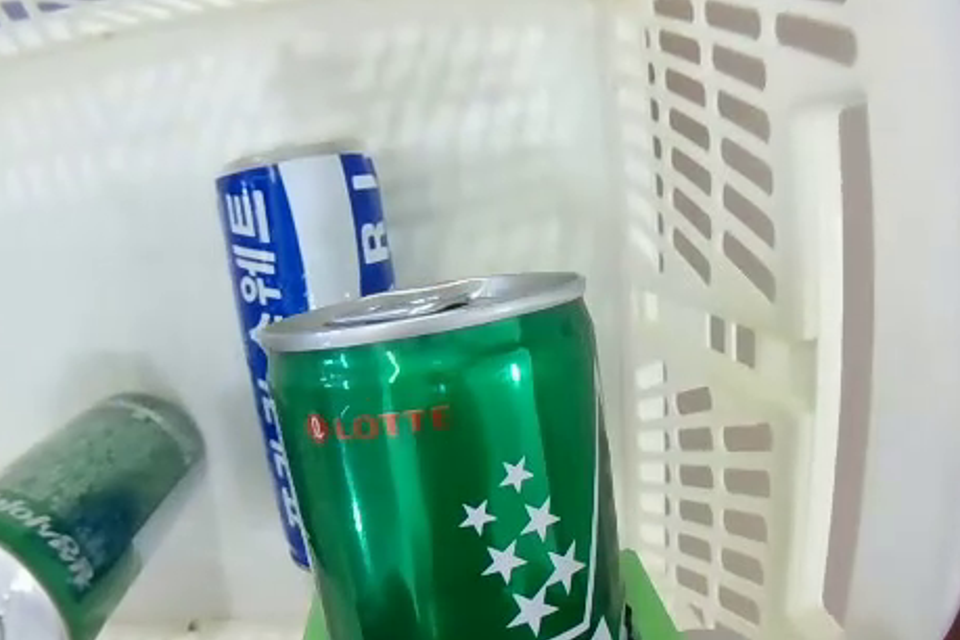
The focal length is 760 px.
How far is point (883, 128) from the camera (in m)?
0.103
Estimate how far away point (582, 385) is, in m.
0.103
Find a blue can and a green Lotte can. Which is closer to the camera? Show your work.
Blue can: at (300, 208), depth: about 21.1 cm
Green Lotte can: at (440, 406), depth: about 9.5 cm
Depths: 9.5 < 21.1
Answer: green Lotte can
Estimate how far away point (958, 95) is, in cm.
8.0
